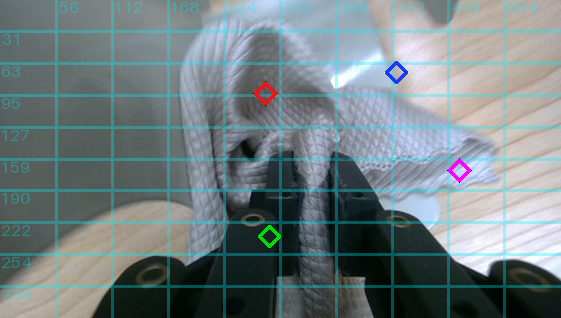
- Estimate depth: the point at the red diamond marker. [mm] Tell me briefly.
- Depth: 125 millimeters.
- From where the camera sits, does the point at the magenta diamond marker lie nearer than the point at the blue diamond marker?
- Yes
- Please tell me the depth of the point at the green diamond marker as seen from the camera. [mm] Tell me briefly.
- About 66 millimeters from the camera.
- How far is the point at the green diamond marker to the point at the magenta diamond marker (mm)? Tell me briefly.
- Estimated: 80 millimeters.
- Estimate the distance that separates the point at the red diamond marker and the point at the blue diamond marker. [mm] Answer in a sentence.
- It's about 66 millimeters.
